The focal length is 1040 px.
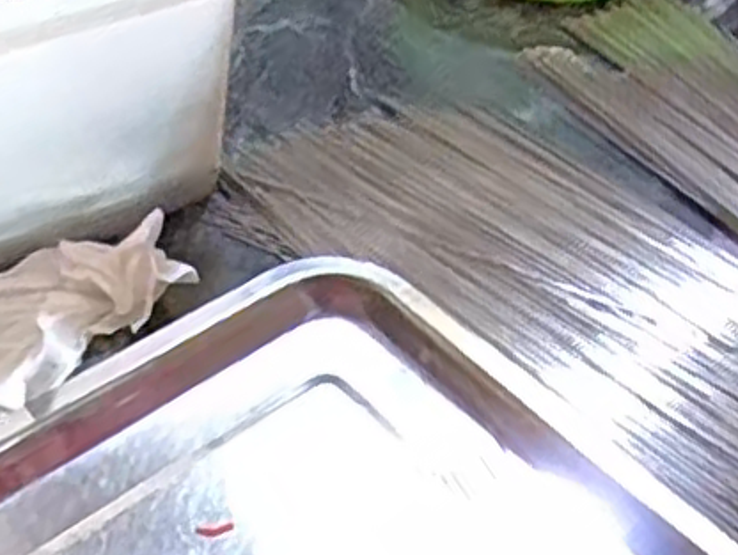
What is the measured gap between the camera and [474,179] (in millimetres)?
520

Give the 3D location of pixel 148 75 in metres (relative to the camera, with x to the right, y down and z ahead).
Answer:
(-0.096, -0.088, 0.455)

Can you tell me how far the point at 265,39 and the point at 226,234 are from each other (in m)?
0.19

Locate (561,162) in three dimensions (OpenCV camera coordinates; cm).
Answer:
(10.1, -6.1, 54.2)

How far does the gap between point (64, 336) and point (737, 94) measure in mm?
380

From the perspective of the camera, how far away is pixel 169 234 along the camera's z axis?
0.50 metres

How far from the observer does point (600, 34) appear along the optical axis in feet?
2.13

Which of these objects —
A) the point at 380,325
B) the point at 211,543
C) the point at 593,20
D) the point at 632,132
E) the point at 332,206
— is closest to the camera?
the point at 211,543

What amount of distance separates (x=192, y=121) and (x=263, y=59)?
0.492 feet

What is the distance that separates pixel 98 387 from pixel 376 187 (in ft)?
0.56

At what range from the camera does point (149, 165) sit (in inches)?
18.69

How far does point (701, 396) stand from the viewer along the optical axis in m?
0.41

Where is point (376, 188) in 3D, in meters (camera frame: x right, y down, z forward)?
(0.004, -0.044, 0.511)

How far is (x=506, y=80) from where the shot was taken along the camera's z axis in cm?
60.2

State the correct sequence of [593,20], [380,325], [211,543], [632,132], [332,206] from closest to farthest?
[211,543]
[380,325]
[332,206]
[632,132]
[593,20]

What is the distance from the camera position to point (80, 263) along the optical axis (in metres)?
0.45

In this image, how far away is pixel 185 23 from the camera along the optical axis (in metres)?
0.45

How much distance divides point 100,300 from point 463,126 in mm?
223

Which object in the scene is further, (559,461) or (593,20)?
(593,20)

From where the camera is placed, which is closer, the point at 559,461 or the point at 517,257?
the point at 559,461

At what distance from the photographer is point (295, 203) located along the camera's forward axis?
0.50 meters

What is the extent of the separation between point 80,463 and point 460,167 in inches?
9.31
